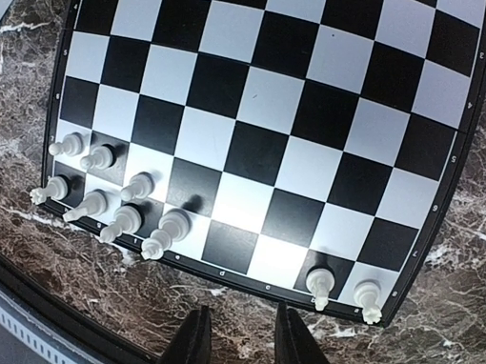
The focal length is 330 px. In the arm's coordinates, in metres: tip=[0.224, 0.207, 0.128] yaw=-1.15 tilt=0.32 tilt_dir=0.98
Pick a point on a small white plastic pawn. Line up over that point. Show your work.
Small white plastic pawn: at (129, 220)
Spot straight below the gripper: (272, 214)
Gap right in the image ≈ -0.091 m
Gap up in the image ≈ -0.008 m
Image right, in the arm's axes = (cos(yaw), sin(yaw)) = (cos(-1.15), sin(-1.15)) = (0.408, -0.913)
Image up, in the arm's axes = (-sin(yaw), cos(yaw)) = (0.913, 0.408)
Move = gap right × image right + gap up × image up = -0.091 × (0.408, -0.913) + (-0.008) × (0.913, 0.408) = (-0.044, 0.080) m
Goal = tip + move = (0.224, 0.207) + (-0.044, 0.080) = (0.180, 0.287) m
Distance to move = √((-0.044)² + 0.080²) = 0.091 m
Already lined up (within 0.02 m)? 0.091 ≥ 0.02, so no
